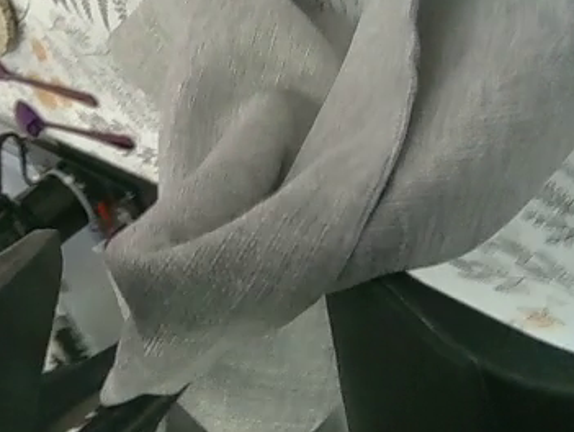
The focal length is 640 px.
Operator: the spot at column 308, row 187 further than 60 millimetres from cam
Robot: yes
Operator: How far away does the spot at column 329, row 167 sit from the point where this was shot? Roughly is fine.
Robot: roughly 130 millimetres
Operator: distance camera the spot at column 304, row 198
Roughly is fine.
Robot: roughly 128 millimetres
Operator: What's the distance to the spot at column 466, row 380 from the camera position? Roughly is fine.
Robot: roughly 77 millimetres
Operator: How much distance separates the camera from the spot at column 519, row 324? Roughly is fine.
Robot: roughly 314 millimetres
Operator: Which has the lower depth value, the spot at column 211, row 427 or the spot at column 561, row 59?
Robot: the spot at column 561, row 59
